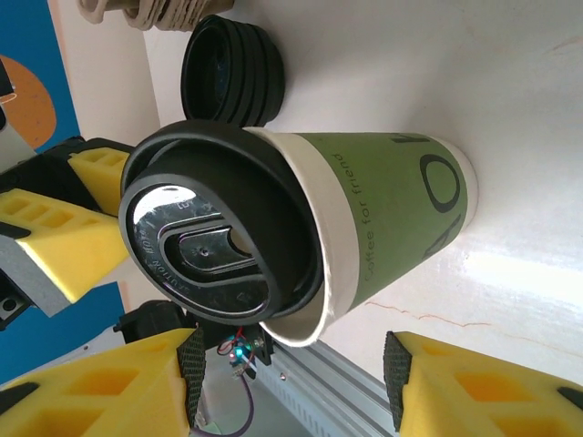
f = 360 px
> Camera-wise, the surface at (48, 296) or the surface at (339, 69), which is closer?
the surface at (48, 296)
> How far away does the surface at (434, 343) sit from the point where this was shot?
approx. 0.081 m
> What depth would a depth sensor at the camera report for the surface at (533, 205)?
approx. 0.157 m
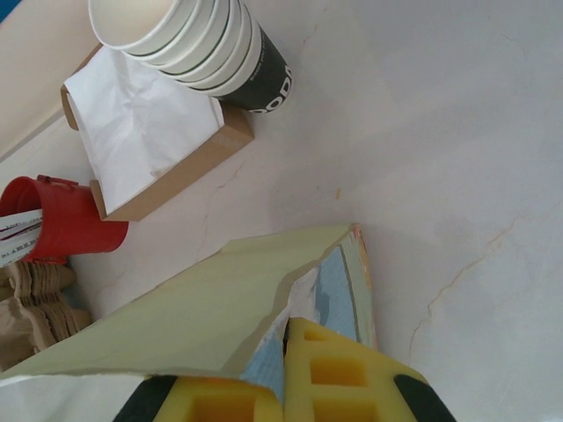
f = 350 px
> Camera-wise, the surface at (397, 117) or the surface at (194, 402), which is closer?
the surface at (194, 402)
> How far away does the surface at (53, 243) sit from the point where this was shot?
approx. 0.393 m
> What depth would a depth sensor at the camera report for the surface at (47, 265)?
approx. 0.468 m
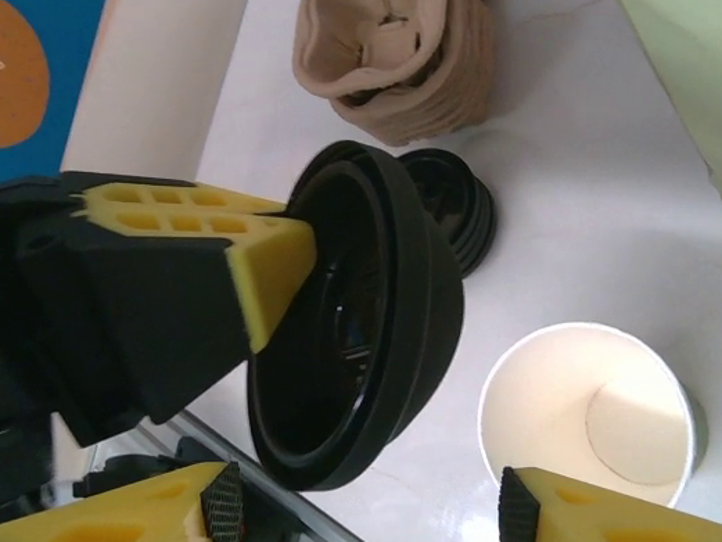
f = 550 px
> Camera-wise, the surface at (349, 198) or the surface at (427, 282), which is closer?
the surface at (427, 282)
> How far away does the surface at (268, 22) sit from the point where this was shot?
approx. 0.646 m
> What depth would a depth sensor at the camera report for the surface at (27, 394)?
approx. 0.108 m
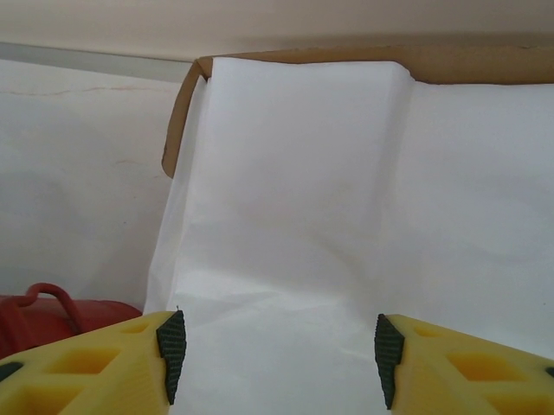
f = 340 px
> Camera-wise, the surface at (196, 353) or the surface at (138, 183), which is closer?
the surface at (196, 353)
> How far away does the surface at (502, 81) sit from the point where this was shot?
approx. 0.161 m
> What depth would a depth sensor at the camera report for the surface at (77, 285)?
approx. 0.212 m
